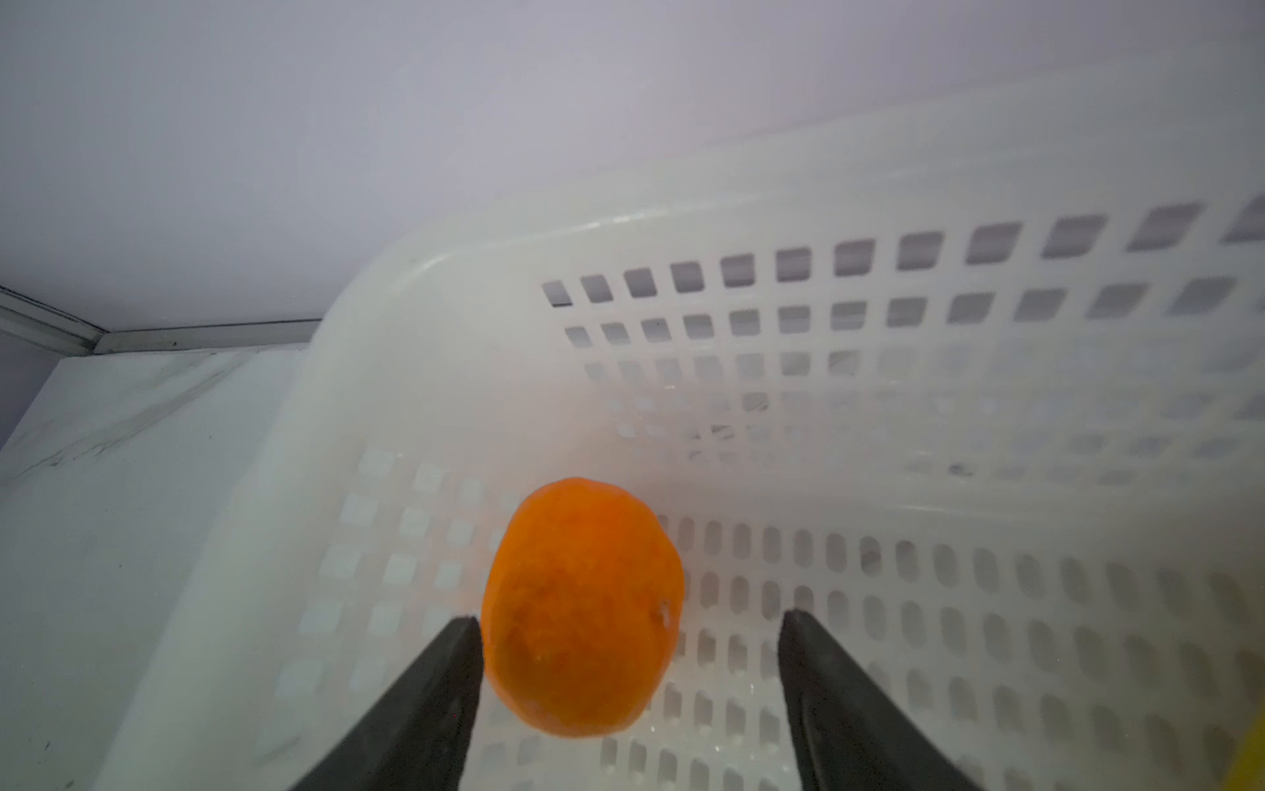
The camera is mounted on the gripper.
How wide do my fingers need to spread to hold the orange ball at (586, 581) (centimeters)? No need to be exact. Probably around 5 cm.
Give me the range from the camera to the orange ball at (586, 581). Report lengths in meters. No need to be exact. Around 0.10 m.
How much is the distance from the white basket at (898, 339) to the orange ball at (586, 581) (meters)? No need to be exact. About 0.08 m, straight-line.
